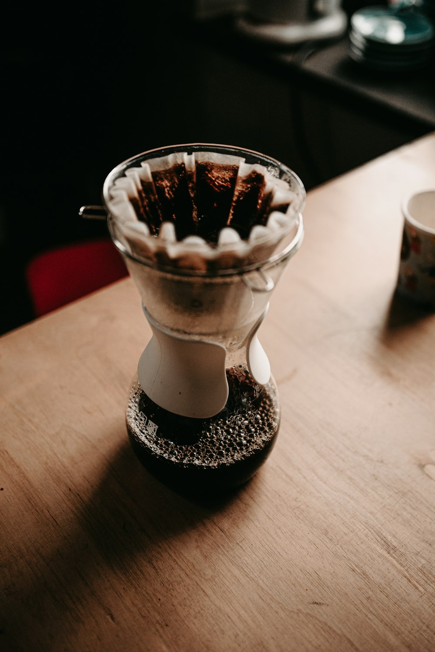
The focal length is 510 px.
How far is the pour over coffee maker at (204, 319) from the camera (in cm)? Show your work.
Edge pixels: (202, 145), (202, 494)
Real size ≈ 29.7 cm
Size in the image = 494 - 145 = 349 px
Distance = focal length · real size / size in the image = 510 · 29.7 / 349 = 43.4 cm
